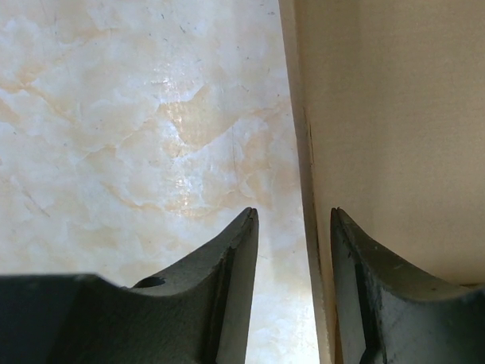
The left-right offset of the plain brown corrugated cardboard box at (457, 78) with respect to the end effector is 8.1 cm to the right.
Ignoring sideways offset, the plain brown corrugated cardboard box at (457, 78) is ahead of the fingertips along the gripper's axis by 6.4 cm.
